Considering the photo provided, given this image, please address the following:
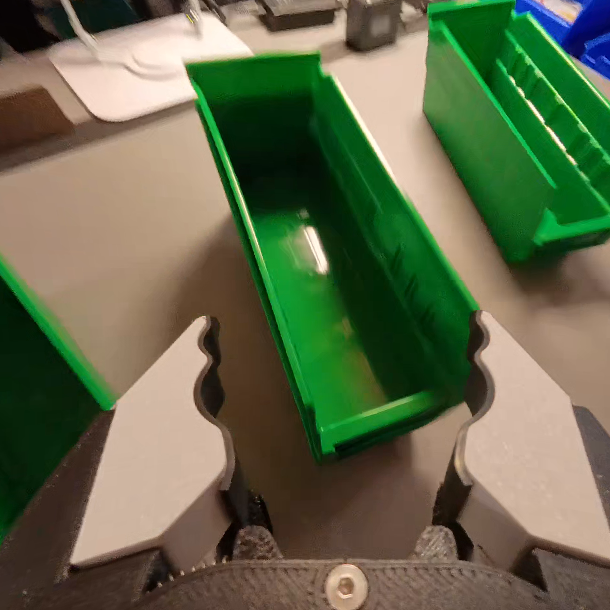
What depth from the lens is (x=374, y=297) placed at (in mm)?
290

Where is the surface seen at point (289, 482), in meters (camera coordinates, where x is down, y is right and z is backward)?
(0.133, -0.010, -0.250)

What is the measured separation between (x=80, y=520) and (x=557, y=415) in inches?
3.93

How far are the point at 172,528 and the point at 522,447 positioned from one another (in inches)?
2.76

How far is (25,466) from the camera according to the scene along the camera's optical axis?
261 millimetres

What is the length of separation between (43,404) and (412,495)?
0.285 m

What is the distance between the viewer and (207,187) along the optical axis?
1.353 feet

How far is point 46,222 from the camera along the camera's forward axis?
38.4 cm

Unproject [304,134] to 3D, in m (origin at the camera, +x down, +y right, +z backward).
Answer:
(-0.155, 0.004, -0.359)

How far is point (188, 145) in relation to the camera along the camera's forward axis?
1.471 ft

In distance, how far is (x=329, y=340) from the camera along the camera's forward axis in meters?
0.288

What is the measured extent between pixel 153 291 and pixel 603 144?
0.441 m

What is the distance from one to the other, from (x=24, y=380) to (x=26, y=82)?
0.393 metres

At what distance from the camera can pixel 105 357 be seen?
0.307 m

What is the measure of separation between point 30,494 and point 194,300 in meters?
0.180

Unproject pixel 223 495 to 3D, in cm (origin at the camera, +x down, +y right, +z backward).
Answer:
(3.7, -1.5, -6.7)

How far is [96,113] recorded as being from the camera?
46.8 centimetres

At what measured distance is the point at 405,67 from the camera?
54.7 cm
